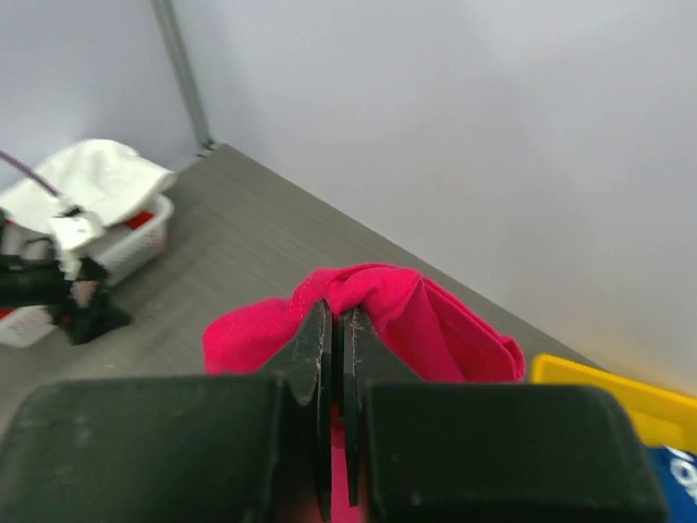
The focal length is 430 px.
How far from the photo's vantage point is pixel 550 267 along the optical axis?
61.2 cm

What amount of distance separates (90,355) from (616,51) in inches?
31.62

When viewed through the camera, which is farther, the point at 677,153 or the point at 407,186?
the point at 407,186

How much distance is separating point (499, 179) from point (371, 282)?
0.491 m

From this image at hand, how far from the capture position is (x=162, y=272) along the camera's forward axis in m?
0.775

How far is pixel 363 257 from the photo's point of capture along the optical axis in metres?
0.800

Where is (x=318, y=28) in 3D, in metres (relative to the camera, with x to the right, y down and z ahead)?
(-0.045, -0.327, 0.597)

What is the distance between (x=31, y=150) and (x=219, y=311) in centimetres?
43.7

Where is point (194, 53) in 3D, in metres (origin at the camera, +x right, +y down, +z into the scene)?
(-0.306, -0.407, 0.831)

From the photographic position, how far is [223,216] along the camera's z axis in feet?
2.814

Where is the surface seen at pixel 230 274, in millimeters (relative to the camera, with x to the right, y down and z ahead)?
(-218, 24, 775)

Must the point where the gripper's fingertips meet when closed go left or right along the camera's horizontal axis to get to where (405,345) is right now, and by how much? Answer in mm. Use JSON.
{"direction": "right", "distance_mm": 21}

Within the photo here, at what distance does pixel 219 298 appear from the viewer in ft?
2.445

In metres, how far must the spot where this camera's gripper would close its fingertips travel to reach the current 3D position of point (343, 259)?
0.648

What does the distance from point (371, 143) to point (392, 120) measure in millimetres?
66

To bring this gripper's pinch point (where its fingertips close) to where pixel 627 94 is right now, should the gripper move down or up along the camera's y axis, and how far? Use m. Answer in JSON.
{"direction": "up", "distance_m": 0.180}

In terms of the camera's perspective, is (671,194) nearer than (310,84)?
Yes

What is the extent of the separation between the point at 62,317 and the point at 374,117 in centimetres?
50.1

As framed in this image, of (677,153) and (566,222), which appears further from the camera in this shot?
(566,222)

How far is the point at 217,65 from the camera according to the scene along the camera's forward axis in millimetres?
812

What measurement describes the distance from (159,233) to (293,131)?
0.304 metres

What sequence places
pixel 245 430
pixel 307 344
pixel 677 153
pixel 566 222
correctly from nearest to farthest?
pixel 245 430 → pixel 307 344 → pixel 677 153 → pixel 566 222

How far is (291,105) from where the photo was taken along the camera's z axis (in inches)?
29.40

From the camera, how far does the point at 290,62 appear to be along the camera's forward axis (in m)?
0.678

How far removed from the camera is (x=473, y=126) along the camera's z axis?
21.37 inches

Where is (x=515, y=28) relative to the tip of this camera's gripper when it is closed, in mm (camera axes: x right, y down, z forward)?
(174, -258, 287)

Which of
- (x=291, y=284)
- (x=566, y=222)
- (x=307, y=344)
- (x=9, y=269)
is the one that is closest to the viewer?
(x=307, y=344)
